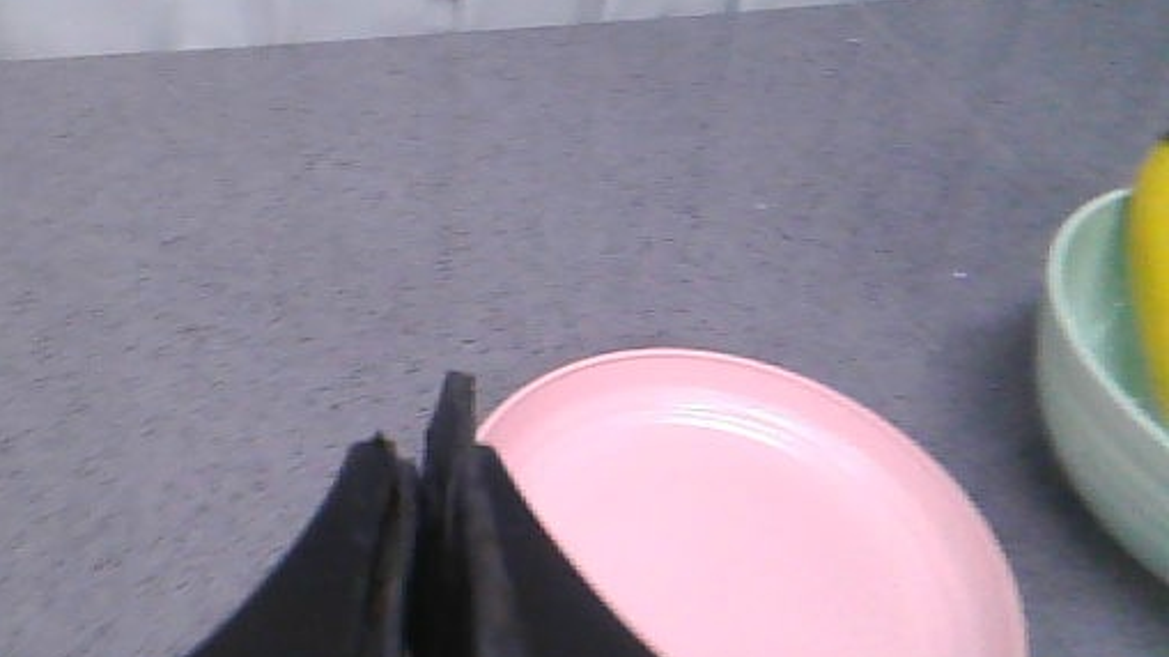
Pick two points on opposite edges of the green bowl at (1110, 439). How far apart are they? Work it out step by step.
True span ≈ 12.3 cm
Edges: (1069, 218), (1126, 548)
Span in the image = √((1126 − 1069)² + (548 − 218)²) = 335 px
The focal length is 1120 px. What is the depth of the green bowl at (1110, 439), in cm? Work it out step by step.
Distance = focal length × true span ÷ span in the image = 1120 × 12.3 ÷ 335 = 41.1 cm
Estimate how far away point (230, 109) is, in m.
0.654
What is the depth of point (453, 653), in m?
0.094
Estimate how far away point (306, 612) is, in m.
0.083
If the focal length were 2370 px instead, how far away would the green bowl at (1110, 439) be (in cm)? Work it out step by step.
Distance = focal length × true span ÷ span in the image = 2370 × 12.3 ÷ 335 = 87.0 cm
